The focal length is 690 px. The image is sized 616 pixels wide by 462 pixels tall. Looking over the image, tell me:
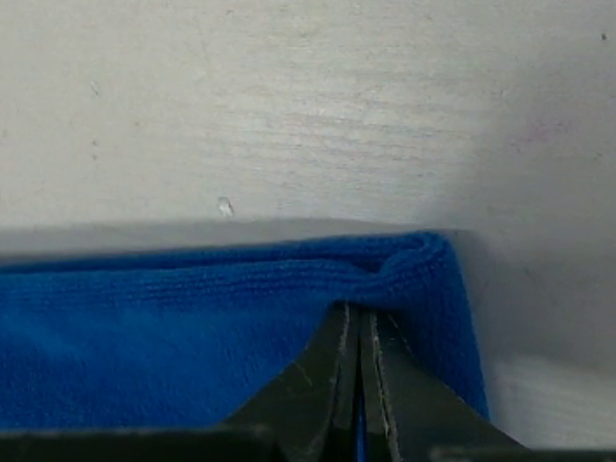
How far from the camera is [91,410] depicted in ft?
0.686

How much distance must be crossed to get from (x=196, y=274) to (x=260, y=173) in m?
0.033

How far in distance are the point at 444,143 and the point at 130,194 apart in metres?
0.084

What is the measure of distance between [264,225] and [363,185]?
0.095 ft

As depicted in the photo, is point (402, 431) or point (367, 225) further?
point (367, 225)

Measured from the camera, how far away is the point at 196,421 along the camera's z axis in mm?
195

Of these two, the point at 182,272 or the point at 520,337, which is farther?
the point at 182,272

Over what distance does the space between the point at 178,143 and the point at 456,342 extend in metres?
0.077

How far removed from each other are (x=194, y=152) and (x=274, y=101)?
0.027 meters

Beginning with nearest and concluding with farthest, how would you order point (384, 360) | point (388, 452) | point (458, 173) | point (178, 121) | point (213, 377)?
point (388, 452), point (384, 360), point (458, 173), point (178, 121), point (213, 377)

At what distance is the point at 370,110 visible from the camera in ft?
0.437

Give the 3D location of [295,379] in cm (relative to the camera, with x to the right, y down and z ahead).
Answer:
(-0.2, 2.1, 9.8)

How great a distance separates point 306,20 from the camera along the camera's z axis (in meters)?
0.131

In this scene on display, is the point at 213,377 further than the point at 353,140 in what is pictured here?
Yes

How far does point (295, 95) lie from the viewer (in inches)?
5.50

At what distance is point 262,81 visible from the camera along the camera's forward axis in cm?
14.2

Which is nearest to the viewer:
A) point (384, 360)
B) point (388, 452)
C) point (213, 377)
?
point (388, 452)

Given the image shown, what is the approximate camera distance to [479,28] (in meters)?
0.116

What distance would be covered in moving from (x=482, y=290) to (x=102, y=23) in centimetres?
10.1

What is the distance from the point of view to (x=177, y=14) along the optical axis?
14.4 centimetres

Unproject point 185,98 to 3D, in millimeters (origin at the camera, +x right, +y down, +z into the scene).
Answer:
(-27, -29, 153)

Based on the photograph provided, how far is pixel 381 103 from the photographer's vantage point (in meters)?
0.131

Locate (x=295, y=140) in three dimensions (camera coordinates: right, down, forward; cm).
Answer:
(-0.2, -1.9, 14.5)
